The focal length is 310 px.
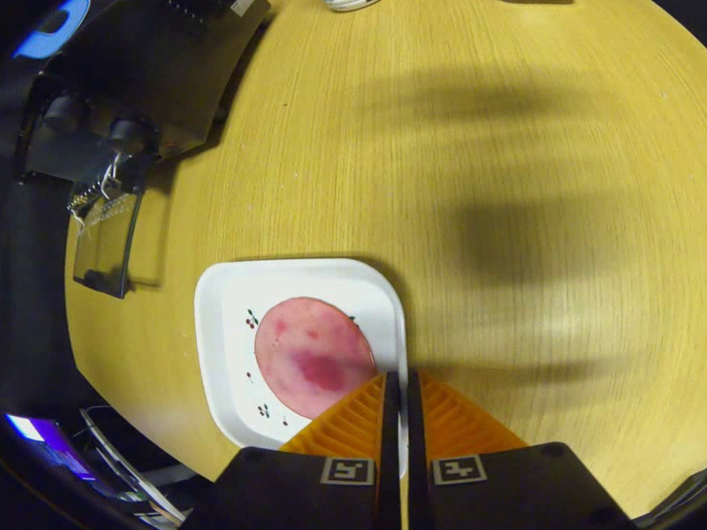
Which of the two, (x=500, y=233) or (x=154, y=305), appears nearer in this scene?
(x=500, y=233)

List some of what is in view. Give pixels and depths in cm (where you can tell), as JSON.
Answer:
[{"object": "toaster oven", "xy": [155, 76]}, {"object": "bench", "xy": [512, 209], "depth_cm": 13.3}, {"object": "food", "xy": [310, 354], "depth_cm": 17.3}, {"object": "white plate", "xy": [231, 343], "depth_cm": 20.8}]

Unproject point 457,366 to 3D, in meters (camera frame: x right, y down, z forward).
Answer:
(0.050, 0.060, 0.143)

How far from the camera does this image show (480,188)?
14.0cm

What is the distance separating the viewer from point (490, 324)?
137 millimetres

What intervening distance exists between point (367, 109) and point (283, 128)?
69 mm

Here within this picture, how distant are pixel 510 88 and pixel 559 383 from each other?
185 millimetres

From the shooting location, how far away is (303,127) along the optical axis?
0.196 metres

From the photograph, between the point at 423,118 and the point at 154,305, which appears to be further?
the point at 154,305

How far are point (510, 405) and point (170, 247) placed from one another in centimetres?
31.0

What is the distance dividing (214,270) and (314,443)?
148 millimetres

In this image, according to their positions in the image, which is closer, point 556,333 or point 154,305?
point 556,333

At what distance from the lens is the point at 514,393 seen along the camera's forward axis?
0.420 feet

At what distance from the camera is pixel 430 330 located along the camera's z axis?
151 mm

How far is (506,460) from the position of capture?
0.197 ft

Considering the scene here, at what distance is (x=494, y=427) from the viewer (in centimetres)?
8.7

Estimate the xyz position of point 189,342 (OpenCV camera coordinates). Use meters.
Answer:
(-0.152, 0.081, 0.250)

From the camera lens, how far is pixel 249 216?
8.43 inches
